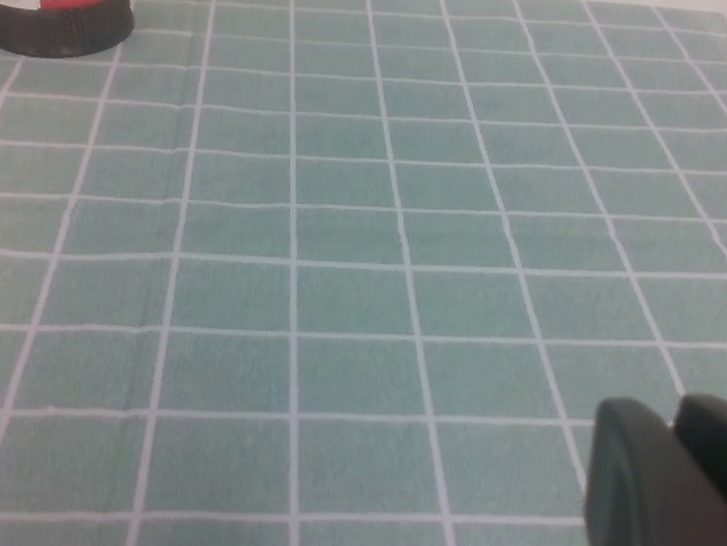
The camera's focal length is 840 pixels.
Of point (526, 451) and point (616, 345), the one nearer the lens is point (526, 451).
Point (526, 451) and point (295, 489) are 82 mm apart.
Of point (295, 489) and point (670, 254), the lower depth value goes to point (295, 489).
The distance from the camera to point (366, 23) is 529 mm.
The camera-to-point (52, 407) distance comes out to 279 mm.
